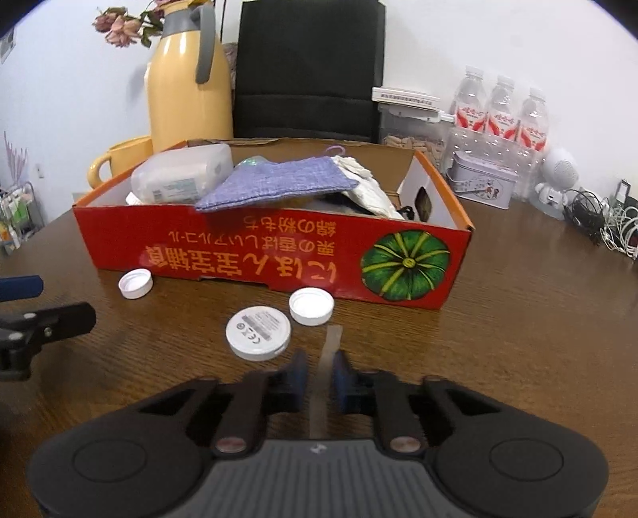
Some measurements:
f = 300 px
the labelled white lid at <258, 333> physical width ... 1.6 inches
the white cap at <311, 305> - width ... 1.2 inches
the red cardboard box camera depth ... 7.5 inches
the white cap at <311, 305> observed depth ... 7.8 inches
